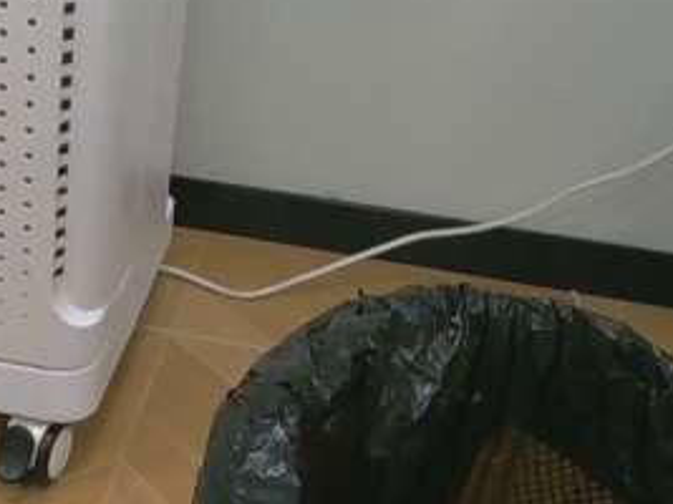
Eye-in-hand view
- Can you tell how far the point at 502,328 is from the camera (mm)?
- About 276 mm
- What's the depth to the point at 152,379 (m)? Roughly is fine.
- About 0.84 m
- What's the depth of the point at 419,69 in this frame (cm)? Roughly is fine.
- About 105 cm
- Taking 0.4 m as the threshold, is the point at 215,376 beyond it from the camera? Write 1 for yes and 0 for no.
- 1
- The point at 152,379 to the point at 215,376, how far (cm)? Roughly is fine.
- About 6 cm
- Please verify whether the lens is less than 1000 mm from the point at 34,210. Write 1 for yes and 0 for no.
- 1
